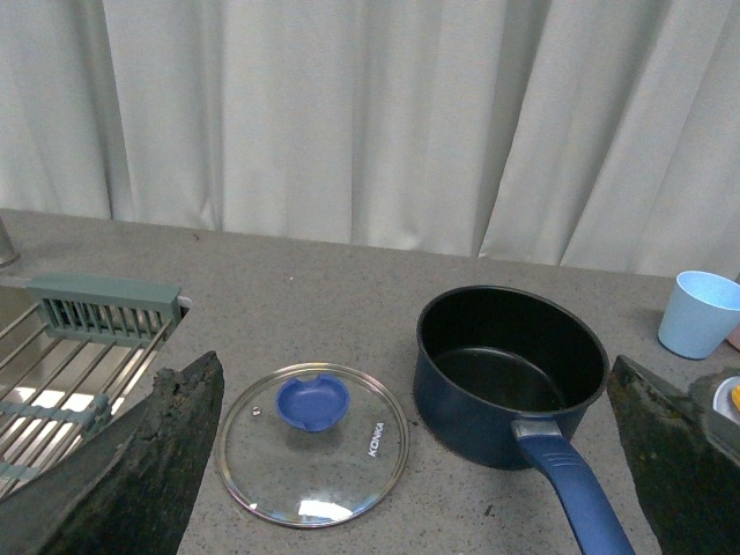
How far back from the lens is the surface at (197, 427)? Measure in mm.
85 millimeters

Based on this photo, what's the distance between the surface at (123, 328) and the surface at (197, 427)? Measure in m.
0.610 meters

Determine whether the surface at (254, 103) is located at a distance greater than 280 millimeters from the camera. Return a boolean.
true

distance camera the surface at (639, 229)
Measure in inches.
25.9 inches

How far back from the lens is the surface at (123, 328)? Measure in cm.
61.5 centimeters

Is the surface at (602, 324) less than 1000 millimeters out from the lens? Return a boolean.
true

